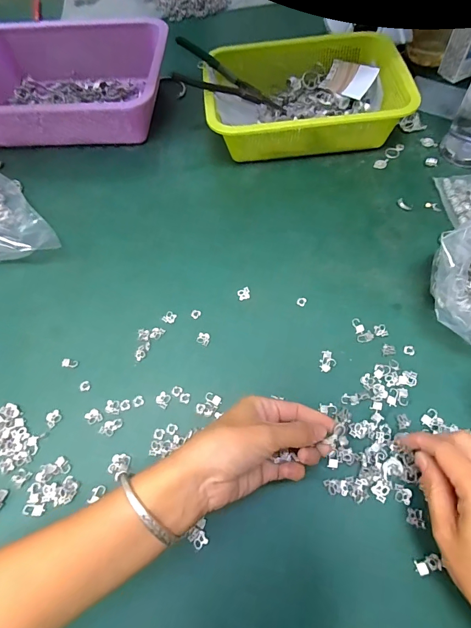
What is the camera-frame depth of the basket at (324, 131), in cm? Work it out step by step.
Opposite edges: (203, 109), (417, 86)
Actual size across the view ≈ 30.2 cm
Size in pixels = √((417 - 203)² + (109 - 86)²) = 215 px
Focal length ≈ 370 px
Distance from the camera = focal length × actual size / size in pixels = 370 × 30.2 / 215 = 52.0 cm
